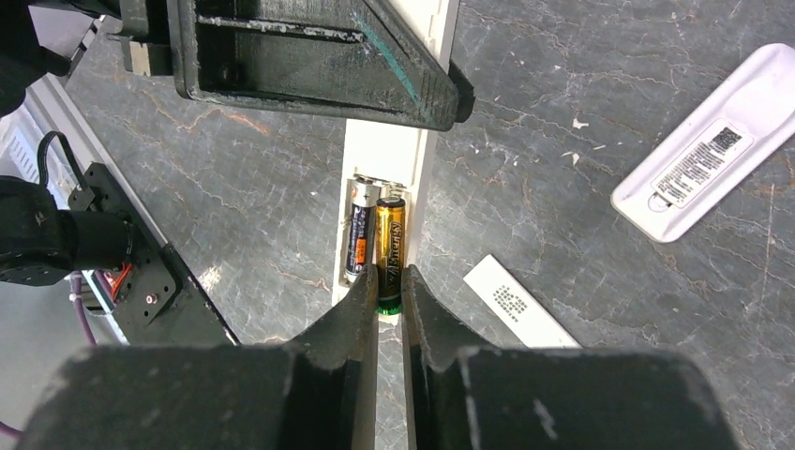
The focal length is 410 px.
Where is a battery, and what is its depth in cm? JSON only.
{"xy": [390, 208], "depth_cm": 13.6}
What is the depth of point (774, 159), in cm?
25.3
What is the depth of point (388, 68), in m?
0.121
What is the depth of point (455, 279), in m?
0.323
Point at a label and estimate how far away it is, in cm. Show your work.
Location: (702, 163)
Edge pixels: (687, 149), (715, 177)
Apparent size = √((715 - 687)² + (177 - 149)²) = 40 px
Physical size ≈ 2.3 cm
Distance from the camera = focal length · physical size / apparent size = 410 · 2.3 / 40 = 23.6 cm
